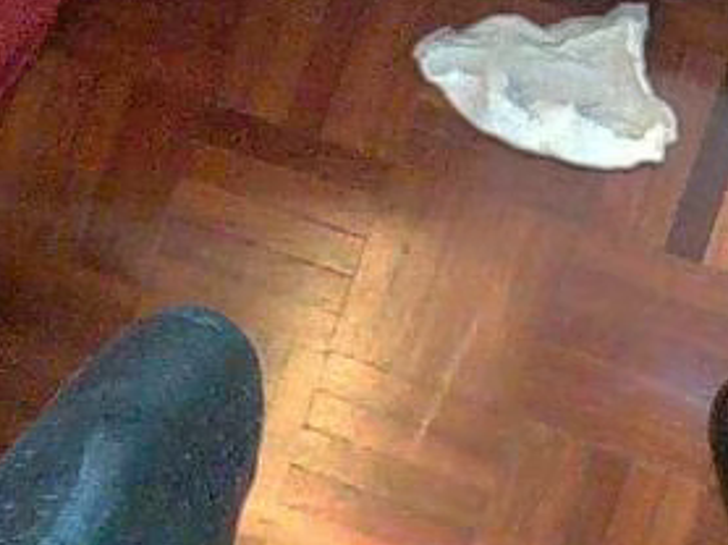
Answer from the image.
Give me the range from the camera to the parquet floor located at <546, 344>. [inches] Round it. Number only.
26
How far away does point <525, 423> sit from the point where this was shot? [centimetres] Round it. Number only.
67
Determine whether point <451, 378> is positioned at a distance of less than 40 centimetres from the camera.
no
